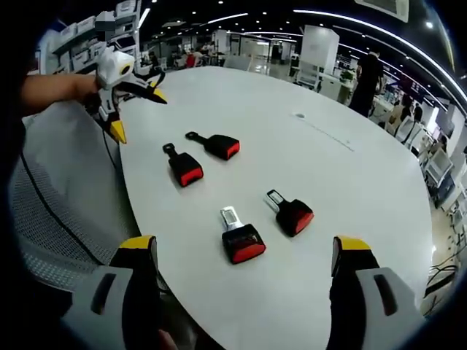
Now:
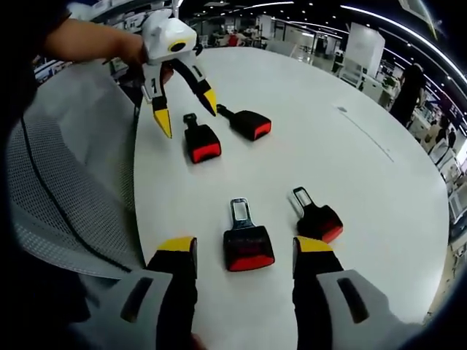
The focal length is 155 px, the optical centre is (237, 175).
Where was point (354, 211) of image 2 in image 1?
[321, 199]
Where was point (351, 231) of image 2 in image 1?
[323, 216]
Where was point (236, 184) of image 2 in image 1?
[220, 198]
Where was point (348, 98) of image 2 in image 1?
[306, 103]
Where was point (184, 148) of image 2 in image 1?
[172, 175]
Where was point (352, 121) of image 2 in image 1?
[311, 124]
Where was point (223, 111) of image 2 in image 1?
[196, 138]
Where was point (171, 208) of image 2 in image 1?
[173, 226]
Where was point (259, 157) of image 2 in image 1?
[234, 172]
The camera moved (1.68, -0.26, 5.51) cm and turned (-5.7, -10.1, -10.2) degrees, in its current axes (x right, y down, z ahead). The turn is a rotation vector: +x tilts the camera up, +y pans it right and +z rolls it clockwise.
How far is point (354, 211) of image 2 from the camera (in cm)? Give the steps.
Match in image 1: (321, 199)
Lens distortion: too large to triangulate
Estimated depth ≈ 20.3 cm
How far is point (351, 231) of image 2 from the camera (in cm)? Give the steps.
Match in image 1: (323, 216)
Lens distortion: too large to triangulate
Estimated depth ≈ 18.1 cm
